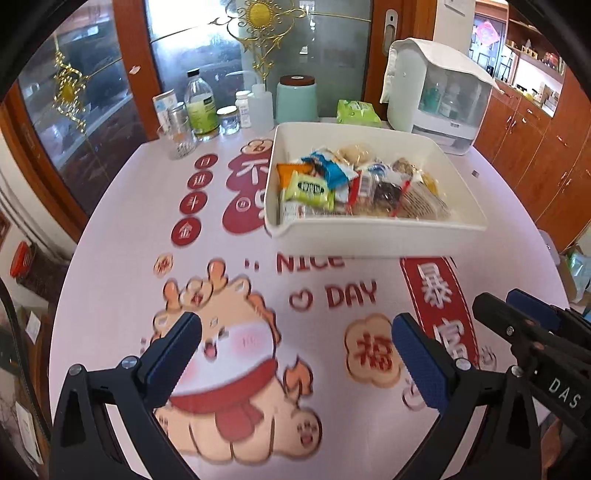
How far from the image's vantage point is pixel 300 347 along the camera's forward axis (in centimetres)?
24.5

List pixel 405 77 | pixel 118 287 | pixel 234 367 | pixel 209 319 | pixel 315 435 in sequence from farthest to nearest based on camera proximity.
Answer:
pixel 405 77 > pixel 118 287 > pixel 209 319 > pixel 234 367 > pixel 315 435

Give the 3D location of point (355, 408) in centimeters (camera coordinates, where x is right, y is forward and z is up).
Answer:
(6.8, 20.1, -17.6)

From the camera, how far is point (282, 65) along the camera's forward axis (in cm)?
46.4

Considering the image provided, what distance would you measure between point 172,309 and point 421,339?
291 millimetres

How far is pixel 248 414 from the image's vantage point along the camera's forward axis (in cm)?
19.8

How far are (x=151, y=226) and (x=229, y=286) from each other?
0.674 ft

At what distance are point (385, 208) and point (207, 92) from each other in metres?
0.494

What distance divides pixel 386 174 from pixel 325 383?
0.308m

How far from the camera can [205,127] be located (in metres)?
0.483

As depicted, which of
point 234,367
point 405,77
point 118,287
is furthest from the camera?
point 405,77

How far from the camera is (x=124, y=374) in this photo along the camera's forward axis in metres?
0.055

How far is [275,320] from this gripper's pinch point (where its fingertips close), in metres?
0.144

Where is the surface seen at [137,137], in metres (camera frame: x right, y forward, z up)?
(-1.298, 1.377, 0.935)

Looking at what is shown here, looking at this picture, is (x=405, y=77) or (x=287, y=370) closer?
(x=287, y=370)

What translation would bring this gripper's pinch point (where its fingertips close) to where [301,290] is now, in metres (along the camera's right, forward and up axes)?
(0.010, 0.154, -0.016)

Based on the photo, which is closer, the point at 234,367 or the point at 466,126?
the point at 234,367

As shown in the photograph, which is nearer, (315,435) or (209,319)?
(315,435)

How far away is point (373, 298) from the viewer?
277mm

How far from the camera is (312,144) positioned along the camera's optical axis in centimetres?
40.4

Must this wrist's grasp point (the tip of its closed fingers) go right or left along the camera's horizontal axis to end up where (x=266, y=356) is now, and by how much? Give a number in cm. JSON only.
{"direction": "left", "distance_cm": 3.1}

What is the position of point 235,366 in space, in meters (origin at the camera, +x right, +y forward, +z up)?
(-0.067, 0.231, -0.133)

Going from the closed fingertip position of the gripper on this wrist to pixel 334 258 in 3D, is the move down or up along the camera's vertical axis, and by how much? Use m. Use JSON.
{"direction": "up", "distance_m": 0.023}

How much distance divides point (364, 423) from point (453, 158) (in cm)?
65.5

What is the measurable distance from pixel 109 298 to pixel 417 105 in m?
0.720

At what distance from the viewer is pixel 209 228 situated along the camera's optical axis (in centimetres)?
34.6

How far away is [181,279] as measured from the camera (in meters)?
0.294
